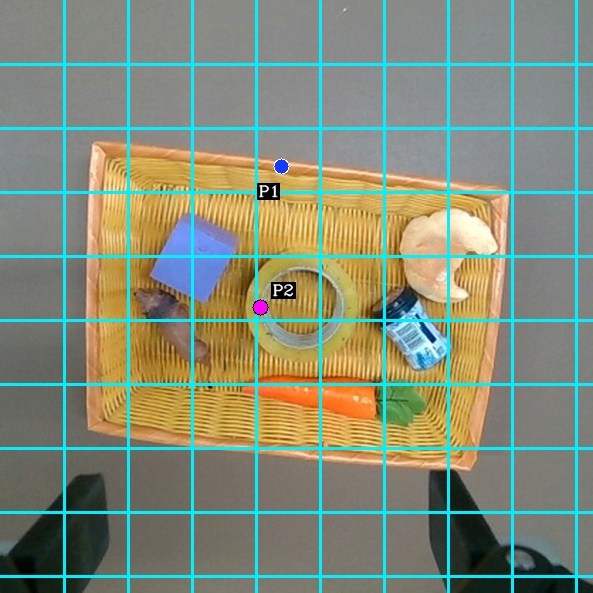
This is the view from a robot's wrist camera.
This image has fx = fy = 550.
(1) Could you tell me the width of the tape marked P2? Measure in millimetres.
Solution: 109 mm
